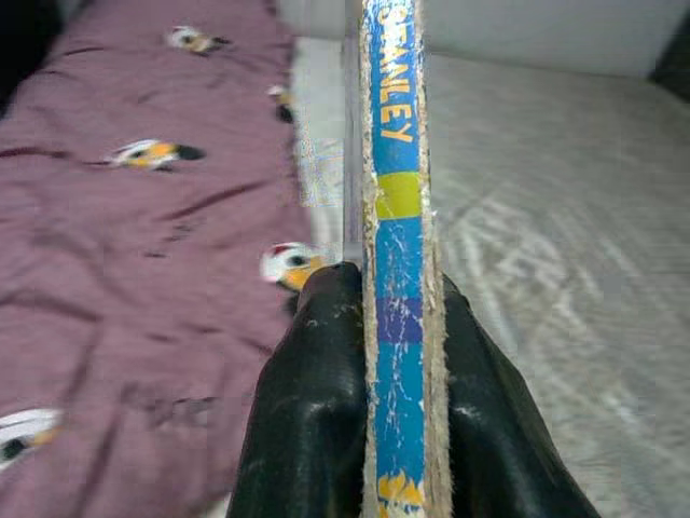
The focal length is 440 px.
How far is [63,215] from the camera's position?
1.743 ft

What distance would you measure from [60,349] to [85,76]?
2.116ft

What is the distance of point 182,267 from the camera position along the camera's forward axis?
502 millimetres

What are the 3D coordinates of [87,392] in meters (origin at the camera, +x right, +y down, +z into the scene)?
(-0.198, 0.101, 0.330)

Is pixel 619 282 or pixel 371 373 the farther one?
pixel 619 282

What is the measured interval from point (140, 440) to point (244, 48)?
934 millimetres

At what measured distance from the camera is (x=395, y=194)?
0.065 meters

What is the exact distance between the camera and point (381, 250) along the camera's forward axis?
2.52 inches

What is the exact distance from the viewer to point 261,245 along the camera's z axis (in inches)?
21.72

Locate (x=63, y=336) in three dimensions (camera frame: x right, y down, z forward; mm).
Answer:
(-270, 73, 412)

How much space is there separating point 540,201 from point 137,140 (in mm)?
689

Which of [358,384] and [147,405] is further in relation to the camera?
[147,405]

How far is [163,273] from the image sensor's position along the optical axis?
0.489 m

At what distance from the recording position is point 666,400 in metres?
0.494

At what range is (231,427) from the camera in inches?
14.07

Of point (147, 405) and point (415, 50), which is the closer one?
point (415, 50)

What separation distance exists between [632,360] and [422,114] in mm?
588

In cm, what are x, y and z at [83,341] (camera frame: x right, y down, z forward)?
(-25.1, 7.8, 41.2)

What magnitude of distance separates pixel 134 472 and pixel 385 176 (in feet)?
1.061

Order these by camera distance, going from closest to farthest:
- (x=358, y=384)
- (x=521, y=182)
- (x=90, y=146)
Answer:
(x=358, y=384) → (x=90, y=146) → (x=521, y=182)

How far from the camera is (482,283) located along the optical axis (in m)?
0.595

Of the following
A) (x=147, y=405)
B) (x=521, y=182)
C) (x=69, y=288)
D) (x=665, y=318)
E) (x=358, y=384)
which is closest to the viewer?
(x=358, y=384)

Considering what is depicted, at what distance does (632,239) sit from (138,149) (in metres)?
0.817
